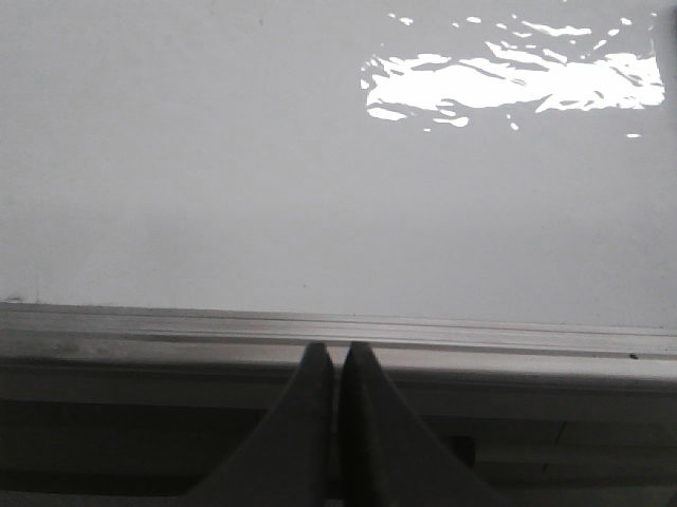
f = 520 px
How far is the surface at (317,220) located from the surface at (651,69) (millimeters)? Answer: 141 millimeters
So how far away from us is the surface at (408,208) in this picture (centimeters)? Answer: 19.4 centimeters
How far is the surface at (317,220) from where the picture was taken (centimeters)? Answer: 19.3 centimeters
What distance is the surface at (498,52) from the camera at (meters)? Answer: 0.204 meters
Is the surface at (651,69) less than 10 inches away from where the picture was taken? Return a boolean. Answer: True
